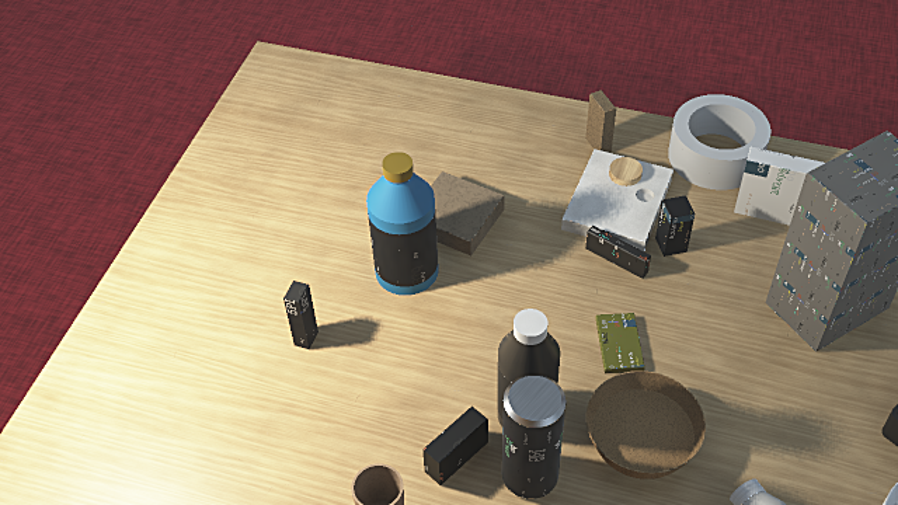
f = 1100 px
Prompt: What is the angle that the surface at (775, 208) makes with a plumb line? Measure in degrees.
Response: approx. 0 degrees

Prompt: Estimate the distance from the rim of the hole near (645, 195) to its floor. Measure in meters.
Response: approx. 0.007 meters

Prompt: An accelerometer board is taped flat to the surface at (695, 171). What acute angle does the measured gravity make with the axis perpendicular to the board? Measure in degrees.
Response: approx. 90 degrees

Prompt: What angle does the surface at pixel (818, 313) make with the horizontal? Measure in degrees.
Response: approx. 90 degrees

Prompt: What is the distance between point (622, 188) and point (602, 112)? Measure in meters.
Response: approx. 0.090 meters

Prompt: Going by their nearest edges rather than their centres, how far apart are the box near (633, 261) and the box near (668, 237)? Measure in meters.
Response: approx. 0.029 meters

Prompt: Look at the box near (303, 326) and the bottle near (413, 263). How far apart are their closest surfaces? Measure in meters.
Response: approx. 0.087 meters

